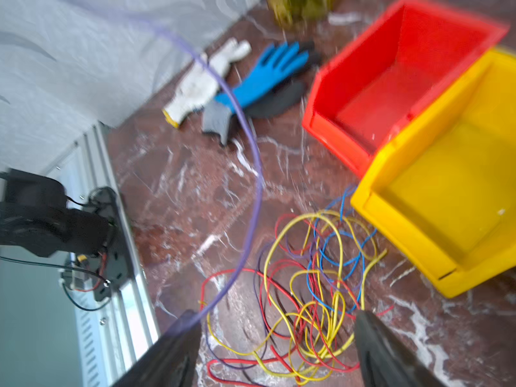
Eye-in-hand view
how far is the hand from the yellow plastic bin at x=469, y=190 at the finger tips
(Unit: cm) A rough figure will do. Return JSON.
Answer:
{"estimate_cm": 26}
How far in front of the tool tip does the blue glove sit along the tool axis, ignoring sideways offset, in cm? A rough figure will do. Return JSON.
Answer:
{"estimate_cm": 36}
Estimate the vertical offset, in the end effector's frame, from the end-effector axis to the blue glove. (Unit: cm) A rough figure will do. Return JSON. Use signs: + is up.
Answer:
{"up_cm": 11}
